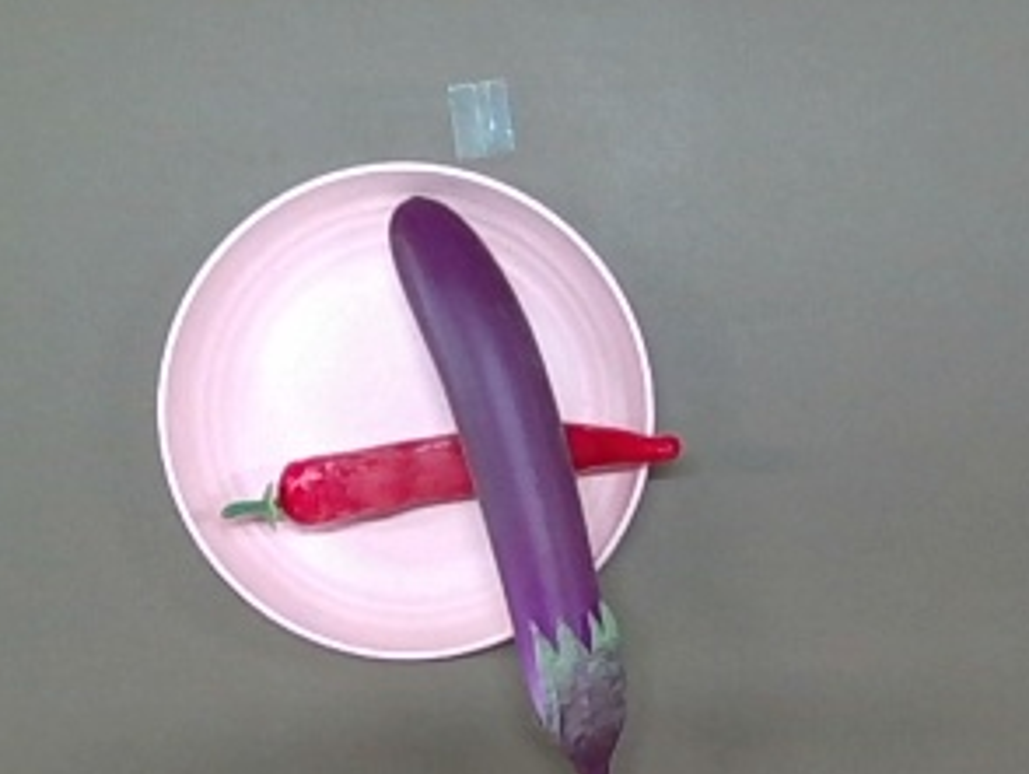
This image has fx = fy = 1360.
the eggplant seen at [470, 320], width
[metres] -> 0.037 meters
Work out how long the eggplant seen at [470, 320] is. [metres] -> 0.228 meters
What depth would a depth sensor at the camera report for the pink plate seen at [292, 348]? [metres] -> 0.556 meters
